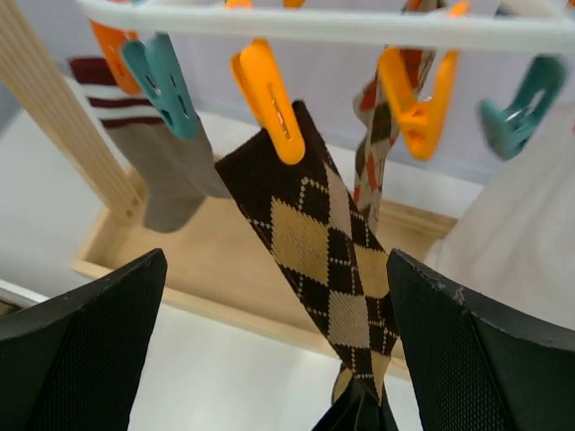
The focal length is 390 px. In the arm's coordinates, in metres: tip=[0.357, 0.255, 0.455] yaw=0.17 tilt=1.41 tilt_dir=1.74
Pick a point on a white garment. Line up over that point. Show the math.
White garment: at (524, 248)
Where the gripper would land: (274, 381)
Offset right in the picture: about 0.245 m
Offset up in the picture: about 0.096 m
Picture right, in the arm's axes = (cos(yaw), sin(yaw)) = (cos(0.17), sin(0.17)) = (0.986, 0.169)
Picture up, in the arm's axes = (-sin(yaw), cos(yaw)) = (-0.169, 0.986)
Move = offset right * picture right + offset up * picture up = 0.245 * (0.986, 0.169) + 0.096 * (-0.169, 0.986) = (0.225, 0.136) m
Target = tip + move = (0.357, 0.255) + (0.225, 0.136) = (0.582, 0.391) m
Distance to move = sqrt(0.225^2 + 0.136^2) = 0.263 m
Lined up before moving (within 0.02 m)? 0.263 >= 0.02, so no
